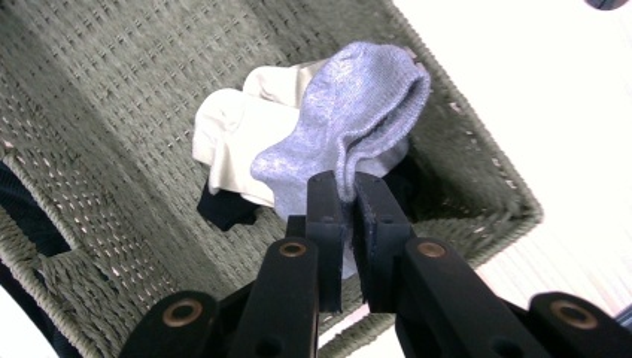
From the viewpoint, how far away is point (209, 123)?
27.4cm

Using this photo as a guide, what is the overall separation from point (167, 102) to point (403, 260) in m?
0.279

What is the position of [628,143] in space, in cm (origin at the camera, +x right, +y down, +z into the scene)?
(28.3, -3.1, 29.1)

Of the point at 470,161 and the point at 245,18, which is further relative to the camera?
the point at 245,18

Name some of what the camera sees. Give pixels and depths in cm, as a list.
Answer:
- cream sock [239,130]: 26.2 cm

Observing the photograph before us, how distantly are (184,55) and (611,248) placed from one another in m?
0.428

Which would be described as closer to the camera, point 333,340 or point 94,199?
point 333,340

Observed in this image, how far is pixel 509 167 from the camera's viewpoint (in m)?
0.174

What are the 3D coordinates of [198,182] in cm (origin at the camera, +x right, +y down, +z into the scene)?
(-10.6, 0.4, 29.4)

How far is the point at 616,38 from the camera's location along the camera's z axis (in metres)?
0.286

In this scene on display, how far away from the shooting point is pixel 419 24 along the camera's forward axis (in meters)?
0.287

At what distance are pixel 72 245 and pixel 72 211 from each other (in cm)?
3.1

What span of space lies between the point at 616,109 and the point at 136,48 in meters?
0.434

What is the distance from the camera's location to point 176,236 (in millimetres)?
297

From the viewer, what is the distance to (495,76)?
0.948 feet

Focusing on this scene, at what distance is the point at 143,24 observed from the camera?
28.7 centimetres

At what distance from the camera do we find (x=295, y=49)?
285 millimetres

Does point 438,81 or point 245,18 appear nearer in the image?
point 438,81
